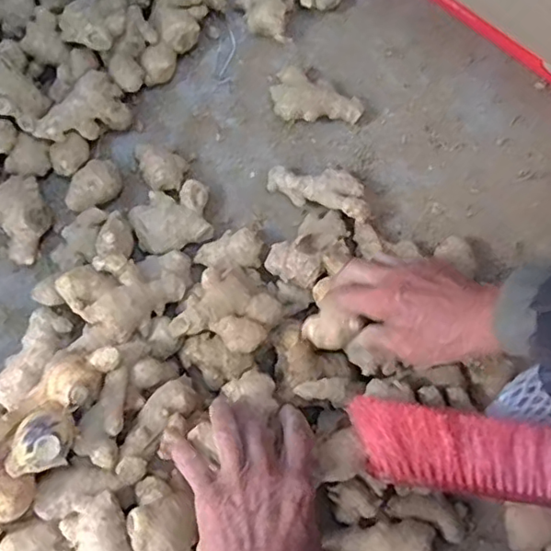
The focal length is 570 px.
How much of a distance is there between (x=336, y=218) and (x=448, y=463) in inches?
10.45

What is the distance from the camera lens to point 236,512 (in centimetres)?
41.5

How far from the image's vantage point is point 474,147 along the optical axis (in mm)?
647

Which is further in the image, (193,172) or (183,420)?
(193,172)

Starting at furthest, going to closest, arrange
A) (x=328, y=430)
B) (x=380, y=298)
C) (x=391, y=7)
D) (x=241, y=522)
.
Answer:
(x=391, y=7), (x=328, y=430), (x=380, y=298), (x=241, y=522)

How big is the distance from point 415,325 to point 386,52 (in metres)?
0.381

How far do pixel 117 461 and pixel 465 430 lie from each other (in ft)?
0.968

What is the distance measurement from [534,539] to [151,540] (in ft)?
1.173

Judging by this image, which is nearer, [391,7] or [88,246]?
[88,246]

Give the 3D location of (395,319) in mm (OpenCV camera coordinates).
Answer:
(96, 34, 457)

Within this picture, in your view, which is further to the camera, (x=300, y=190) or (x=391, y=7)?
(x=391, y=7)

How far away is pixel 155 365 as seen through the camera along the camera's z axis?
1.735 ft

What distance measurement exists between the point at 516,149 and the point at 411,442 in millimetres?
368

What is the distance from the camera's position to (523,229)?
2.092 feet

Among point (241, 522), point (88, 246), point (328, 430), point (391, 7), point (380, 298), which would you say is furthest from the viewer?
point (391, 7)

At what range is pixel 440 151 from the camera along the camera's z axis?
64.8 centimetres

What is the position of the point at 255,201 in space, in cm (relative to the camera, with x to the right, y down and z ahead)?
(-2.3, -8.4, 63.6)

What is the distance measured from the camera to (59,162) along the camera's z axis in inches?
24.23

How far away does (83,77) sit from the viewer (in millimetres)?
611

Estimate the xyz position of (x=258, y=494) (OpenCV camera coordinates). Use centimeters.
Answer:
(-1.2, 15.5, 42.0)

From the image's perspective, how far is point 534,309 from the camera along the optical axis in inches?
15.05

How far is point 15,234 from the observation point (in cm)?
59.5

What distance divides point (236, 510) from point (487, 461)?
0.222 metres
